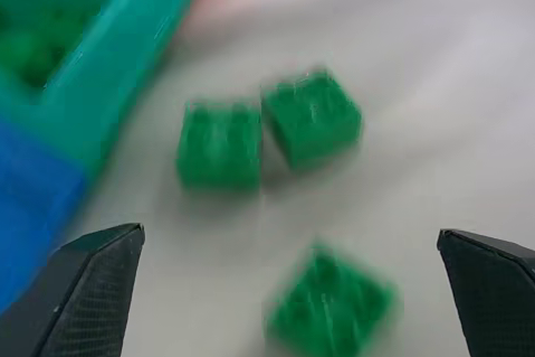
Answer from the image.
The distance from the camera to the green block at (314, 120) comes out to 7 in.
